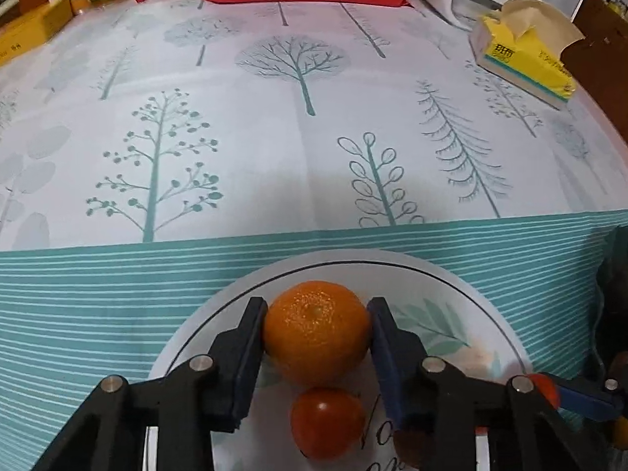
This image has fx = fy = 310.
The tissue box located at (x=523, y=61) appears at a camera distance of 25cm.
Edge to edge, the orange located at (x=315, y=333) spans 4cm.
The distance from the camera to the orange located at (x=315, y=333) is 10cm.
